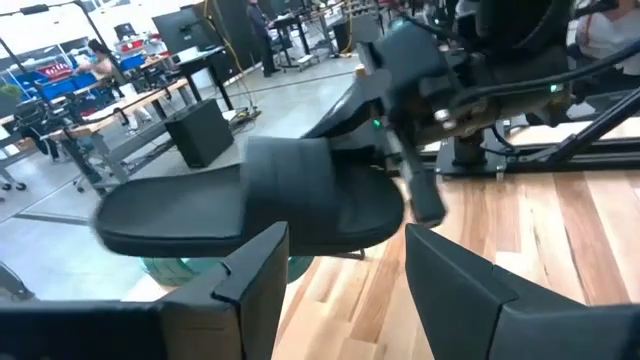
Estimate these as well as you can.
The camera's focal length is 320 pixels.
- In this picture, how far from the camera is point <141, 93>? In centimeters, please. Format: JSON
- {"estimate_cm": 366.0}
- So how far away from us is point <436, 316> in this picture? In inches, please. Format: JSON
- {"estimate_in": 3.2}
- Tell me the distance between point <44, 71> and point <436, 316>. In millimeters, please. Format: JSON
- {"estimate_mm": 4762}
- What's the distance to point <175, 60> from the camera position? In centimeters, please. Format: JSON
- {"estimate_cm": 401.5}
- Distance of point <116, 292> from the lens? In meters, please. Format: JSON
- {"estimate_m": 2.047}
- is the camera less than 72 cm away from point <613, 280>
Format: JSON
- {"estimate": true}
